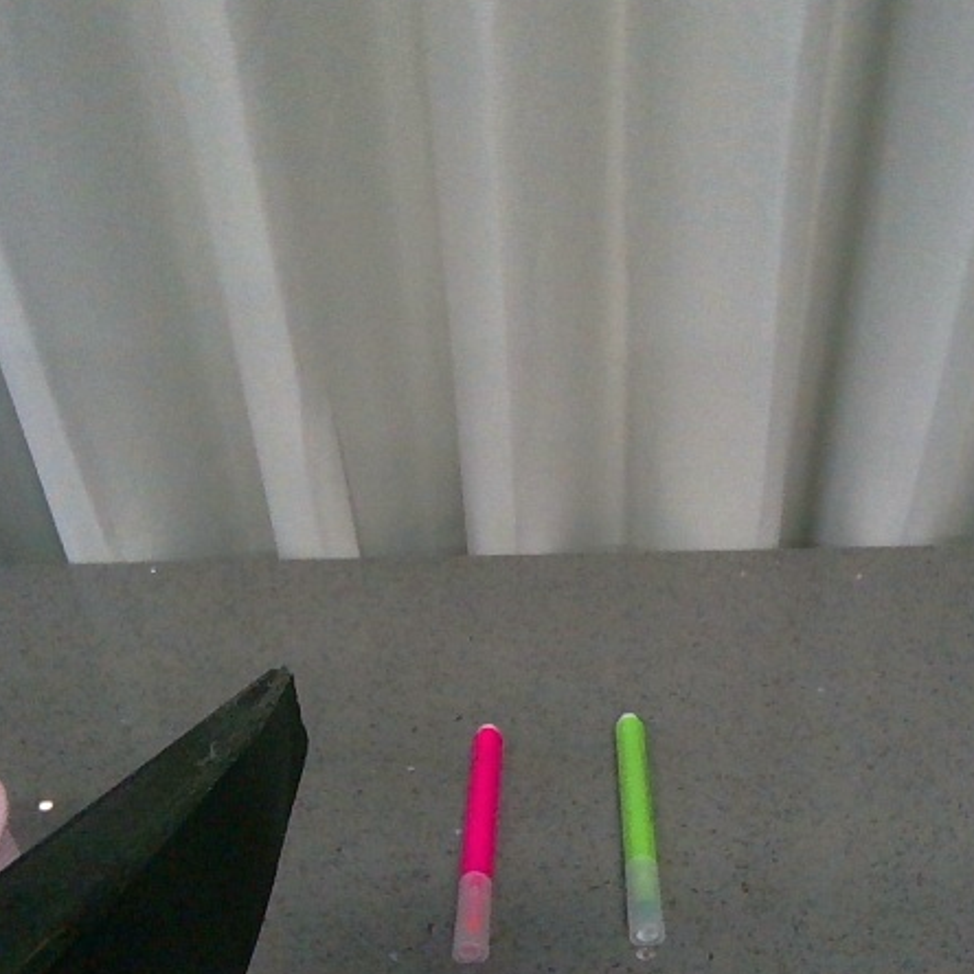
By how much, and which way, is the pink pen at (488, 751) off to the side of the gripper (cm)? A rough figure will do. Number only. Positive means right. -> -5
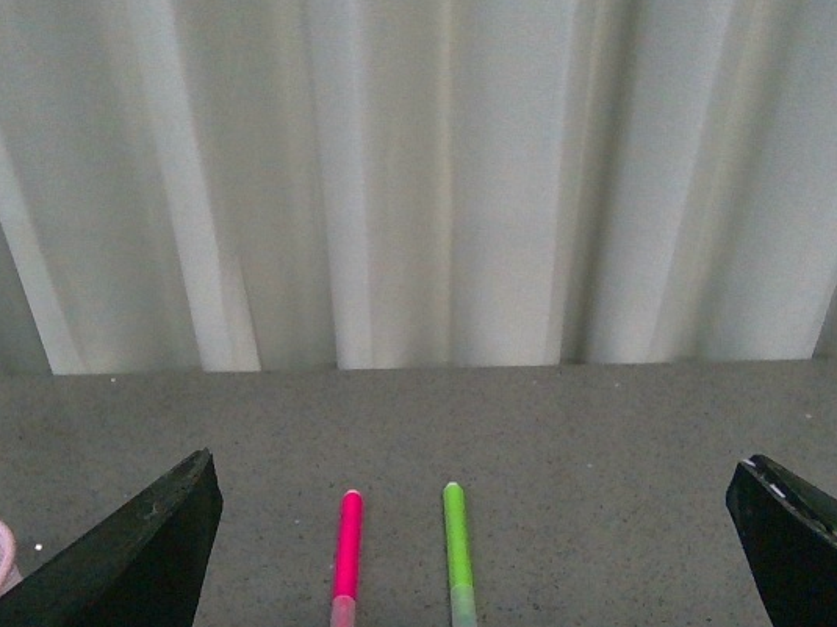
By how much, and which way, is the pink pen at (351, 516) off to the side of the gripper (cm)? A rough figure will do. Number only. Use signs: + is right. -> -5
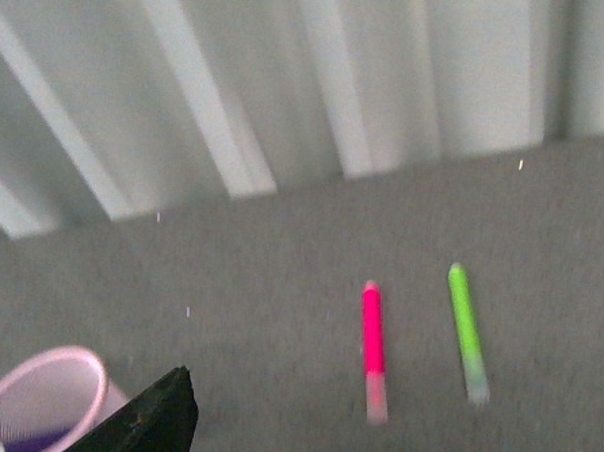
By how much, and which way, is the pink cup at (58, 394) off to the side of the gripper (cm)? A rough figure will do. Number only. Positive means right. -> -22
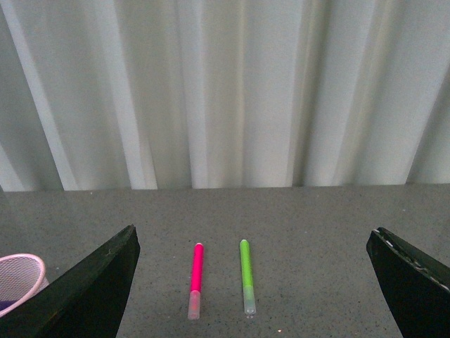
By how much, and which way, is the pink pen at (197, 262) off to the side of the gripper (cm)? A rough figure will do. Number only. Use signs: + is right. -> -5
